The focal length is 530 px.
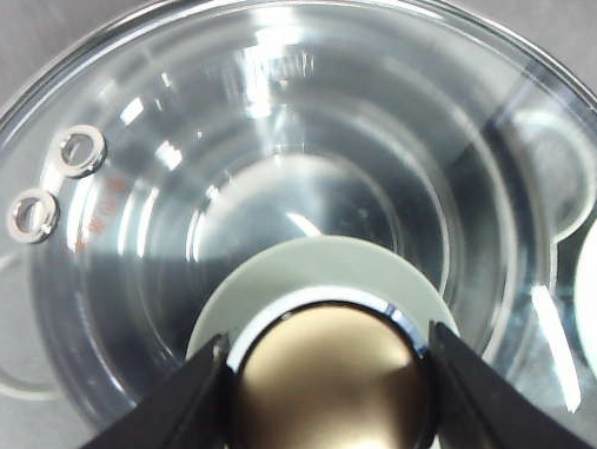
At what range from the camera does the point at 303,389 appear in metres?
0.109

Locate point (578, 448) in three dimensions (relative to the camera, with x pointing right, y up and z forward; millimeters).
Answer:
(41, -33, 77)

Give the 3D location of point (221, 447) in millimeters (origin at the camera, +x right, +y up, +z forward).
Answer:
(-16, -46, 114)

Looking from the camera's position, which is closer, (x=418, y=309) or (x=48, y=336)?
(x=418, y=309)

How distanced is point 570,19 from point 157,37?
364 mm

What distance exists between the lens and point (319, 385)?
109mm

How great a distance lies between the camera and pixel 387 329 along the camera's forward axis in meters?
0.111

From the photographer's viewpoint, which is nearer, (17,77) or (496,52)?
(496,52)

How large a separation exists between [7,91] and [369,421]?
0.386 meters

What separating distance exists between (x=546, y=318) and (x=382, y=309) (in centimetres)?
15.8

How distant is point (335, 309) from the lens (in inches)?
4.42

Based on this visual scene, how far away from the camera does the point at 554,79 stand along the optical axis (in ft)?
0.574

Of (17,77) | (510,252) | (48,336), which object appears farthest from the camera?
(17,77)

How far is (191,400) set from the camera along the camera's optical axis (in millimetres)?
96

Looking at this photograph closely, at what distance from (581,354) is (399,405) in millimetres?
291

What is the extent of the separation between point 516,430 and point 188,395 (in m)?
0.055

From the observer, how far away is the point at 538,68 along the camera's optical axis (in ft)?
0.576

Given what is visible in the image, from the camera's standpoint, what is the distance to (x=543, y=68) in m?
0.175

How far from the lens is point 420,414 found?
0.352 ft

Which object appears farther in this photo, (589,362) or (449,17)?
(589,362)

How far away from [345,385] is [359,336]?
1.0 cm

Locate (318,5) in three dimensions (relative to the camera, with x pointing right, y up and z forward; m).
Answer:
(0.007, 0.074, 0.179)

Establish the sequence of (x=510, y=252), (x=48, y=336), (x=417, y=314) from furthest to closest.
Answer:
(x=510, y=252)
(x=48, y=336)
(x=417, y=314)
